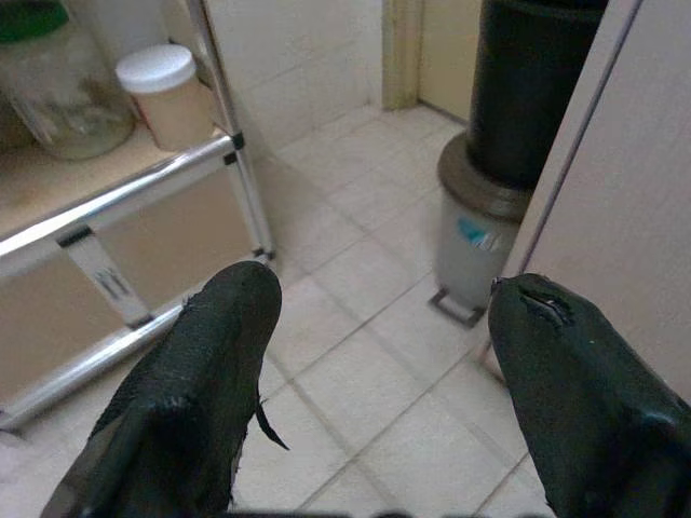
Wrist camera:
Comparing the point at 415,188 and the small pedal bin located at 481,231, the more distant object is the point at 415,188.
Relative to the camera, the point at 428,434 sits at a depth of 78.7 centimeters.
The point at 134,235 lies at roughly 72.4 centimeters from the camera.
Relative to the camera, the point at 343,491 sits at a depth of 73.2 centimeters.
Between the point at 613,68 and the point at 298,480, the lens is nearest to the point at 613,68.
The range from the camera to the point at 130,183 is 67.7 centimeters.
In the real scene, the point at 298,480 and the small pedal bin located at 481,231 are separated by 52.9 centimeters, point to point.
